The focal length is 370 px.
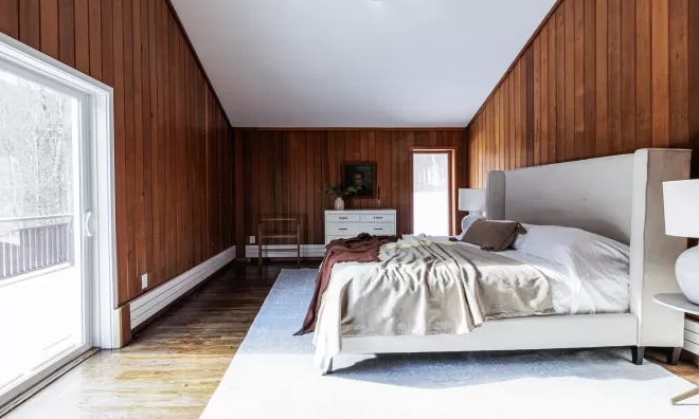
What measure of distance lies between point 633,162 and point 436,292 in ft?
5.03

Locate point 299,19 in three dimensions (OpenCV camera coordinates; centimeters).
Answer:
(-52, -194, 366)

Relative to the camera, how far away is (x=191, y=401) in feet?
6.23

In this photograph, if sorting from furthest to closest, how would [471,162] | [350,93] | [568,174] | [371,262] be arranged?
1. [471,162]
2. [350,93]
3. [568,174]
4. [371,262]

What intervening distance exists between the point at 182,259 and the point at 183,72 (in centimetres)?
203

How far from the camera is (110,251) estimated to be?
254 centimetres

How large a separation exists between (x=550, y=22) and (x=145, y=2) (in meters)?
3.77

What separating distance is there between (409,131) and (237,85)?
111 inches

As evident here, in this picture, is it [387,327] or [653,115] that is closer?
[387,327]

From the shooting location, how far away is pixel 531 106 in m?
4.05

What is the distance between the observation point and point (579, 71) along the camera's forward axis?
3226 millimetres

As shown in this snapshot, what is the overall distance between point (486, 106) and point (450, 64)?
119 cm

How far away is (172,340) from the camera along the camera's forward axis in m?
2.69

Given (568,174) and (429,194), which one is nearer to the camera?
(568,174)

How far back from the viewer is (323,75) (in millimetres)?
4551

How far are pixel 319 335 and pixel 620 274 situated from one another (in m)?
1.91

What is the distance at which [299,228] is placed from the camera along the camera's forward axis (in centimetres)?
547

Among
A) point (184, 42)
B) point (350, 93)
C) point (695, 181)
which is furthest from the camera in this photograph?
point (350, 93)

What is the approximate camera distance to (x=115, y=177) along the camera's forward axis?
258 centimetres

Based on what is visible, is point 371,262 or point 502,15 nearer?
point 371,262

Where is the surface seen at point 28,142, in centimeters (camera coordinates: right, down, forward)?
(-189, -40, 206)

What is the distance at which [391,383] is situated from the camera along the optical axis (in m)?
2.10

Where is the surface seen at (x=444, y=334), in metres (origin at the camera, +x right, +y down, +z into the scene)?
(0.55, 0.73, 2.18)
